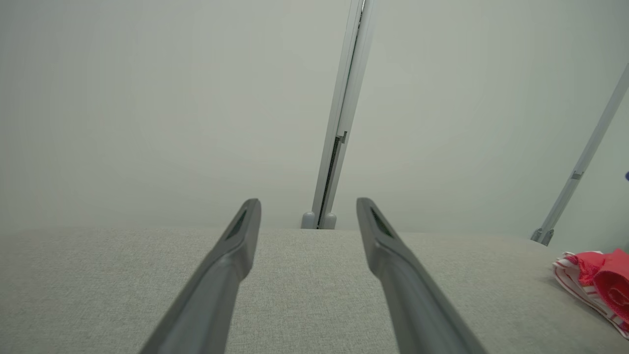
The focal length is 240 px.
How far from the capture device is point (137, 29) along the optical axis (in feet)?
1.570

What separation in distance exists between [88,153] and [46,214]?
0.688 feet

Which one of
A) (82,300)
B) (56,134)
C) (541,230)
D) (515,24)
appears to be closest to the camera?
(82,300)

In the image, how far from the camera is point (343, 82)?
24.30 inches

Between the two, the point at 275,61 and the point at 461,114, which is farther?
the point at 461,114

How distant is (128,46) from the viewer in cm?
48.4

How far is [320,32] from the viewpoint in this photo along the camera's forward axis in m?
0.561

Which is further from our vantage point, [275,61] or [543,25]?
[543,25]

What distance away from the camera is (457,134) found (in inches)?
29.09

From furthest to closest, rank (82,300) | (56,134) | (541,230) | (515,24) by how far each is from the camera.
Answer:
(541,230) → (515,24) → (56,134) → (82,300)

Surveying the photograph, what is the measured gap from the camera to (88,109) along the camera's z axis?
20.04 inches

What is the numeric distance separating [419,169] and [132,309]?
75.9 centimetres

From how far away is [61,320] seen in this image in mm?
196

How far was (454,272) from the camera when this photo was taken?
1.167 ft

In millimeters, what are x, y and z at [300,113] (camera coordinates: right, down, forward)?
(-34, -197, 621)

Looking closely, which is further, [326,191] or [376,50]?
[326,191]

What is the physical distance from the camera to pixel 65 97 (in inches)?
19.26

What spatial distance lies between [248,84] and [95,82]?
0.324 m

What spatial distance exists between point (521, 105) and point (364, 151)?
548 mm

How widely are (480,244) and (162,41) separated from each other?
793 mm

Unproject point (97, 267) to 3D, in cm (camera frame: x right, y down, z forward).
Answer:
(-24.5, 8.9, 26.0)

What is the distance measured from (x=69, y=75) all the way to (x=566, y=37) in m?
1.341

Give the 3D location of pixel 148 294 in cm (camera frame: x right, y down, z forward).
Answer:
(-16.7, 10.7, 23.6)
